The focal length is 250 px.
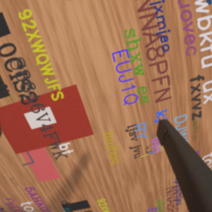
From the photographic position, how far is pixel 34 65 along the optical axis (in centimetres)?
21.7

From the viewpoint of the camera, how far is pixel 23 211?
1.086ft

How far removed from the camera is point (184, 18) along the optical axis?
213mm

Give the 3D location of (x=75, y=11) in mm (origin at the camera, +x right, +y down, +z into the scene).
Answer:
(-25, -80, 197)

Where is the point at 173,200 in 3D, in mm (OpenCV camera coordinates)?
(109, 148, 362)

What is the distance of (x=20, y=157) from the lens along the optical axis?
0.273 m

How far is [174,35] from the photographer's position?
0.221 m

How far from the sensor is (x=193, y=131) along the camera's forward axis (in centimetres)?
28.9

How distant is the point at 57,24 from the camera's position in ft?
0.658

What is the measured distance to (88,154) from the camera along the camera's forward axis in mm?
283

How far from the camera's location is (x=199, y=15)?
0.213 meters
